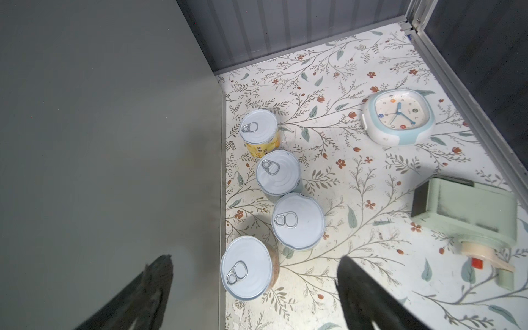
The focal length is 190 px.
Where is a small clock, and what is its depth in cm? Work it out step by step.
Pixel: (398, 117)
Edge pixels: (395, 89), (400, 145)
Apparent size = √((400 - 395)² + (145 - 89)²) = 56 px
True size ≈ 10.1 cm
Distance = focal length · true size / apparent size = 190 · 10.1 / 56 = 34.3 cm
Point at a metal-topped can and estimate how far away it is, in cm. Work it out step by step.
Pixel: (297, 217)
Edge pixels: (272, 212), (323, 231)
Apparent size = √((323 - 272)² + (231 - 212)²) = 54 px
True size ≈ 7.3 cm
Distance = focal length · true size / apparent size = 190 · 7.3 / 54 = 25.7 cm
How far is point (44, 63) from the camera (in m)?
0.118
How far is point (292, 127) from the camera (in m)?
0.404
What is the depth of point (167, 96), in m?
0.245
